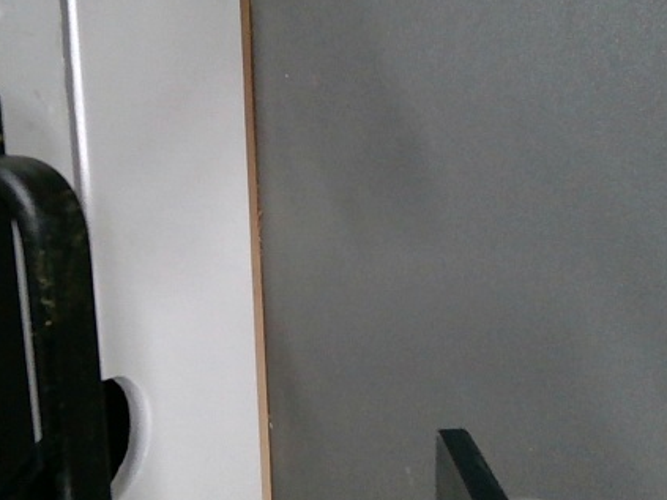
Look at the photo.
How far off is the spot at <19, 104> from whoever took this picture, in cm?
14.8 centimetres.

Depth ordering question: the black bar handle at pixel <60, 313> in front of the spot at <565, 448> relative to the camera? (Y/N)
Y.

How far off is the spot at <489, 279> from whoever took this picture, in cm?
25.2 centimetres.

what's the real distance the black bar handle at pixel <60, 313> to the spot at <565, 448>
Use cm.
21.0 centimetres.

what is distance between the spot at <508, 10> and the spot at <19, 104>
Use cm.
17.7 centimetres.

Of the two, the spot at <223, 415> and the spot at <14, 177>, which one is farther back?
The spot at <223, 415>.

